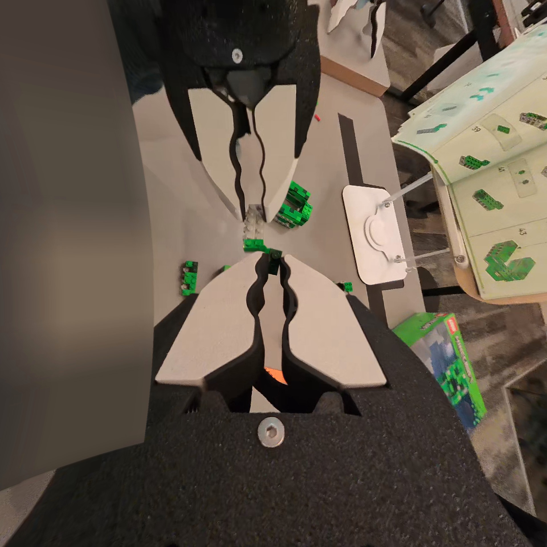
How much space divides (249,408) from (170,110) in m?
0.47

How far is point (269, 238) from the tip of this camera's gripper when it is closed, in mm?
266

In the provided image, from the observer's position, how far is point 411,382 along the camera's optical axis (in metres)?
0.06

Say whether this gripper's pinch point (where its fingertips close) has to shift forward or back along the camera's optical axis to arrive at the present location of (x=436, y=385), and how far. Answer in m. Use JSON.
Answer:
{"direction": "back", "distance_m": 0.081}

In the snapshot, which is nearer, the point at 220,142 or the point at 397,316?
the point at 220,142

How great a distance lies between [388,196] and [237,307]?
0.61 m

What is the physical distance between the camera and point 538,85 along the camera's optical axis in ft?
0.95

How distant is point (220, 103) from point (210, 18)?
36 millimetres

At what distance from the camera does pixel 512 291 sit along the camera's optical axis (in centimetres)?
32.8

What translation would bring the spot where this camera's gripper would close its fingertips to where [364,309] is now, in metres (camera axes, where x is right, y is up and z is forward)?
(0.035, -0.023, -0.055)

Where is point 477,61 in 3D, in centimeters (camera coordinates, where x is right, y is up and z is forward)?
(158.1, 164.0, 177.7)

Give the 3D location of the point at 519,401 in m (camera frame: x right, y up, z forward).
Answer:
(2.215, -1.157, 2.069)

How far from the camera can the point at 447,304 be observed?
1824mm

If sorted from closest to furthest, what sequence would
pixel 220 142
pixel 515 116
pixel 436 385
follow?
pixel 436 385
pixel 220 142
pixel 515 116

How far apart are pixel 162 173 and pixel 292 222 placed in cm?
21.6

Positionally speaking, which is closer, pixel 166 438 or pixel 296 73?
pixel 166 438

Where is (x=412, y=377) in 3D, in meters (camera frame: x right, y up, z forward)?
(0.039, -0.029, 0.064)

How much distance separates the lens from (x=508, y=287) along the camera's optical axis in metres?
0.33

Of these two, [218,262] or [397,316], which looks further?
[397,316]

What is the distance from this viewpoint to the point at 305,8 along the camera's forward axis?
0.385 feet

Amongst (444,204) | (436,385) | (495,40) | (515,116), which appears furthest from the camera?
(495,40)

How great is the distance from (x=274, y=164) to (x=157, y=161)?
0.26 meters

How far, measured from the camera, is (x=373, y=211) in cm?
53.8

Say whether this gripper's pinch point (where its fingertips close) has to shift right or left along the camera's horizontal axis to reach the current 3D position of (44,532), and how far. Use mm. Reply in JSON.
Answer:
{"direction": "left", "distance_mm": 40}

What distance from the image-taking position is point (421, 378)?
0.211ft

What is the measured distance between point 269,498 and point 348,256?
47.6 centimetres

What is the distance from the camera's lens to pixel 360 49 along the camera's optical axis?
58.2cm
